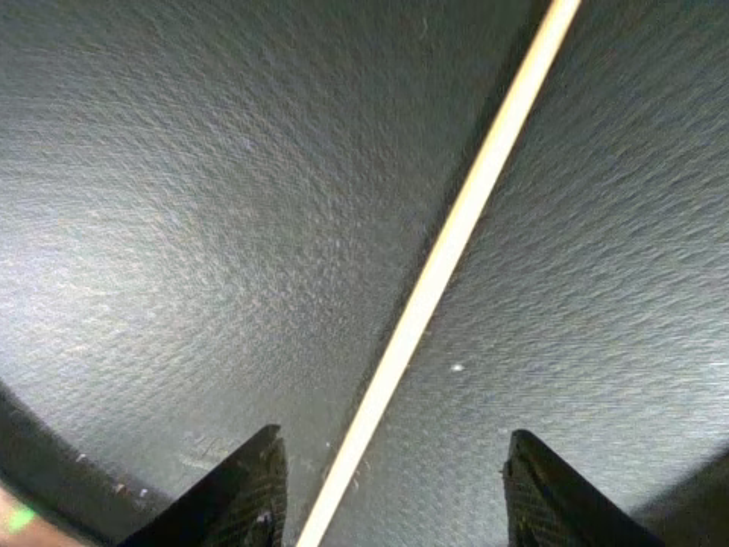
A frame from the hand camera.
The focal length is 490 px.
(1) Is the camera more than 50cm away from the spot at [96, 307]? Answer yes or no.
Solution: No
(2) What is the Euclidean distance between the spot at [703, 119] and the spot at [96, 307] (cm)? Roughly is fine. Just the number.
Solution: 20
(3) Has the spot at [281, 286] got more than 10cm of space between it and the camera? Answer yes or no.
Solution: Yes
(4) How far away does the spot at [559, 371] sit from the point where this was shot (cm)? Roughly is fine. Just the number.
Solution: 15
